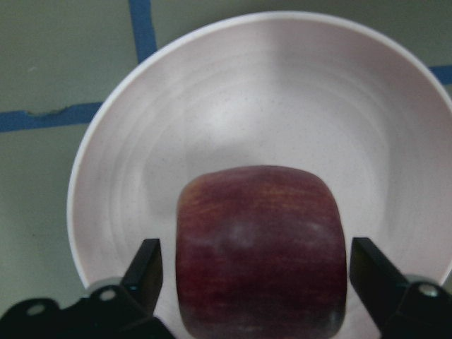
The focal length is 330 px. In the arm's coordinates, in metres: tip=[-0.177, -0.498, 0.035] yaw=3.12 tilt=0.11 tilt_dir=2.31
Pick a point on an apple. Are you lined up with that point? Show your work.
Apple: pixel (261, 261)
Going straight down, the gripper lands at: (255, 248)
Gap right in the picture ≈ -0.003 m
Gap up in the picture ≈ 0.021 m (as if seen from straight overhead; perspective puts the point's pixel below the landing spot)
Picture right, in the arm's axes = (cos(yaw), sin(yaw)) = (cos(3.12), sin(3.12)) = (-1.000, 0.022)
Picture up, in the arm's axes = (-sin(yaw), cos(yaw)) = (-0.022, -1.000)
Move = gap right · picture right + gap up · picture up = -0.003 · (-1.000, 0.022) + 0.021 · (-0.022, -1.000) = (0.003, -0.021) m
New position = tip + move = (-0.177, -0.498) + (0.003, -0.021) = (-0.174, -0.519) m
Distance to move = √(0.003² + (-0.021)²) = 0.021 m
Lined up (within 0.02 m)? 0.021 ≥ 0.02, so no
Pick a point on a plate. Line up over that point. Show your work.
Plate: pixel (311, 92)
Going straight down, the gripper lands at: (255, 248)
Gap right in the picture ≈ 0.030 m
Gap up in the picture ≈ 0.072 m
Picture right, in the arm's axes = (cos(yaw), sin(yaw)) = (cos(3.12), sin(3.12)) = (-1.000, 0.022)
Picture up, in the arm's axes = (-sin(yaw), cos(yaw)) = (-0.022, -1.000)
Move = gap right · picture right + gap up · picture up = 0.030 · (-1.000, 0.022) + 0.072 · (-0.022, -1.000) = (-0.032, -0.071) m
New position = tip + move = (-0.177, -0.498) + (-0.032, -0.071) = (-0.209, -0.569) m
Distance to move = √((-0.032)² + (-0.071)²) = 0.078 m
Lined up before moving (within 0.02 m)? 0.078 ≥ 0.02, so no
